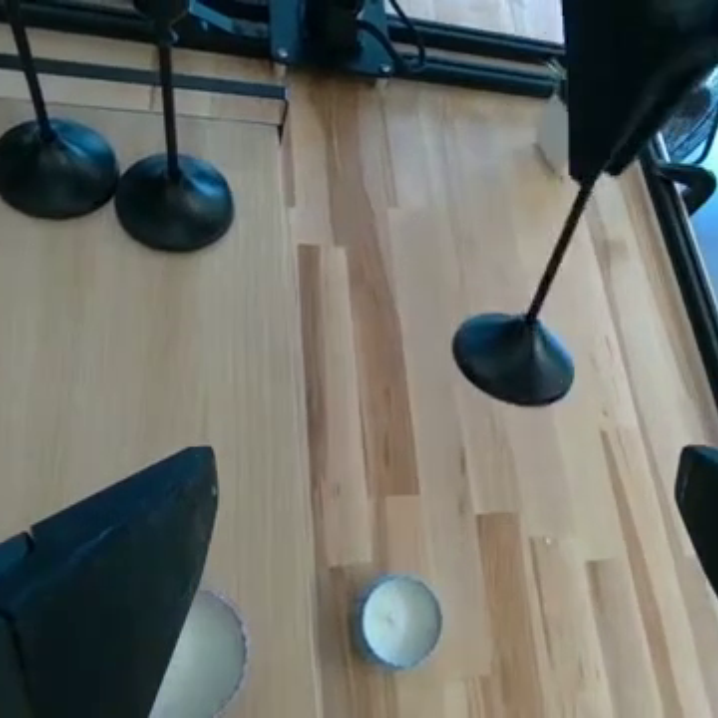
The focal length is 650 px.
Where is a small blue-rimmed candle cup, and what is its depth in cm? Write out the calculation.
Location: (397, 609)
Opposite edges: (356, 622), (441, 622)
Apparent size = 441 - 356 = 85 px
Real size ~ 6.2 cm
Depth = focal length * real size / apparent size = 650 * 6.2 / 85 = 47.4 cm
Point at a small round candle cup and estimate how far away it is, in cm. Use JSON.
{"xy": [202, 681], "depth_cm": 27.4}
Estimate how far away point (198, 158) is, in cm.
40.8
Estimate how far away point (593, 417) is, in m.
0.597
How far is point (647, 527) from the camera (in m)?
0.567
